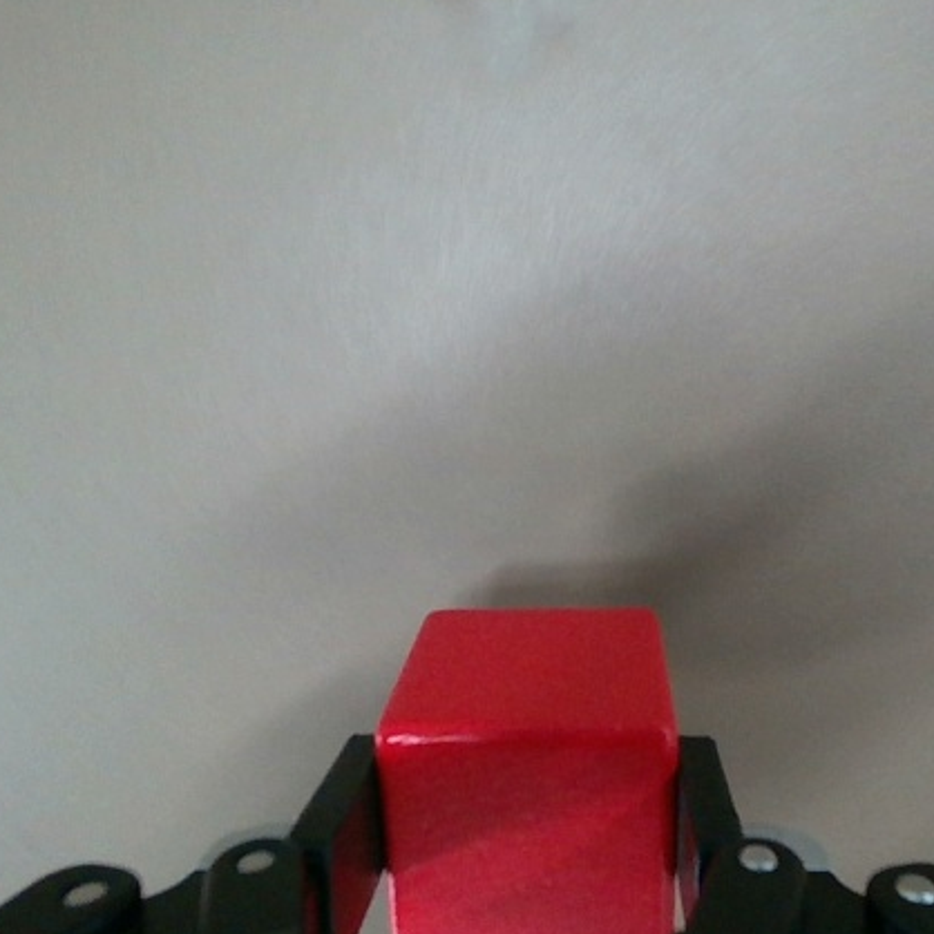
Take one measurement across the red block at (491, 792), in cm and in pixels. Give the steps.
Actual span ≈ 4.7 cm
Edges: (383, 792), (673, 792)
Apparent span = 673 - 383 = 290 px
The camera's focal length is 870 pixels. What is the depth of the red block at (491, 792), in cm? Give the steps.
Depth = focal length · actual span / apparent span = 870 · 4.7 / 290 = 14.1 cm
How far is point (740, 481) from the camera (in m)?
0.218
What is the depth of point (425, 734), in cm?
13.8
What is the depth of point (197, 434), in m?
0.214
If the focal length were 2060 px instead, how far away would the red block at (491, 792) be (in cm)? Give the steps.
Depth = focal length · actual span / apparent span = 2060 · 4.7 / 290 = 33.4 cm
